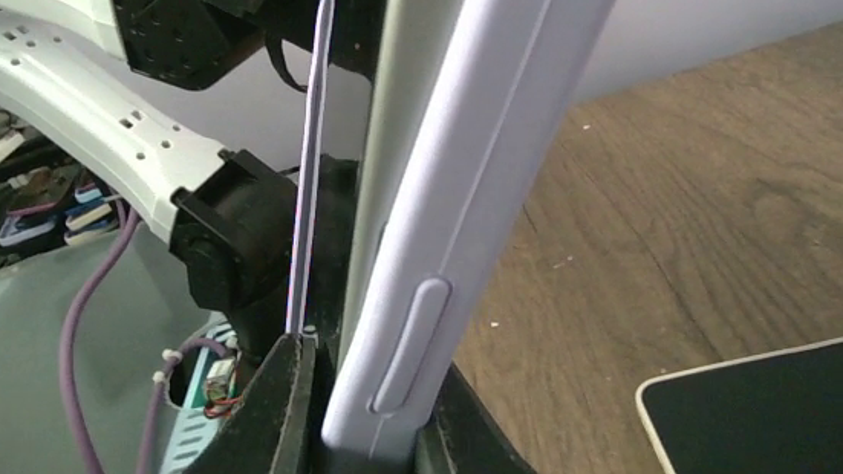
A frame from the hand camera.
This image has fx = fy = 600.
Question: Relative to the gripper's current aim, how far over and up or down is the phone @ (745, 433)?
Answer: Depth aside, aligning with the phone @ (745, 433) needs a move of 7.2 in right and 6.4 in down.

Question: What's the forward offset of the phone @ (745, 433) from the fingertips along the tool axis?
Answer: The forward offset of the phone @ (745, 433) from the gripper's fingertips along the gripper's axis is 5.0 in.

